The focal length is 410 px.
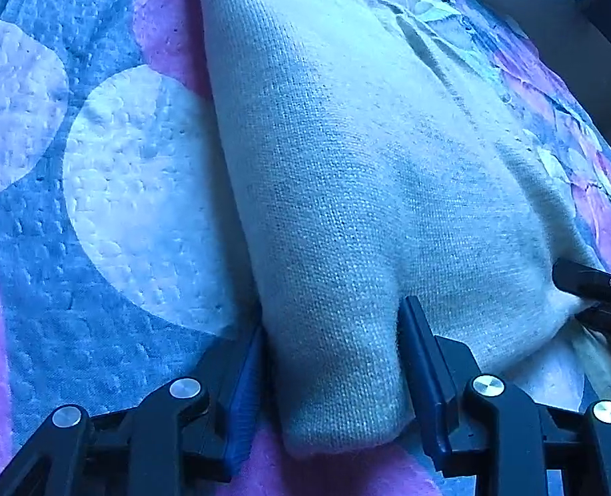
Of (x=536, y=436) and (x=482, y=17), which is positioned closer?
(x=536, y=436)

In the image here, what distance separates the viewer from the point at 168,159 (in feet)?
0.432

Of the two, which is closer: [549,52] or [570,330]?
[570,330]

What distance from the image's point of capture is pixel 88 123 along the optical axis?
120mm

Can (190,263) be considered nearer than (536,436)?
No

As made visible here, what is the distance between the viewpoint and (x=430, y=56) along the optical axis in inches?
9.38

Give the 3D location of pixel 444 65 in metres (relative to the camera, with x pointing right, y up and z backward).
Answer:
(0.091, 0.119, -0.239)

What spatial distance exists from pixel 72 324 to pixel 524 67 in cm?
69.8

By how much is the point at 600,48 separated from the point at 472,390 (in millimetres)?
1531

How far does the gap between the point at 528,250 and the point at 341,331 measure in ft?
0.407

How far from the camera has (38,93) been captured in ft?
0.369

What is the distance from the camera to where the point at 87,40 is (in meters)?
0.135

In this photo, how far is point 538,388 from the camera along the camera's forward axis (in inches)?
6.70

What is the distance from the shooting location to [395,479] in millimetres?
111

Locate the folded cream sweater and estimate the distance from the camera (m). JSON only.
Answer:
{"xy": [367, 189], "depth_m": 0.114}

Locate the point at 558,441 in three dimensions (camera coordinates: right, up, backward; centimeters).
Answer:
(4.9, -4.0, -6.4)

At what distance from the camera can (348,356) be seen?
9.5 centimetres
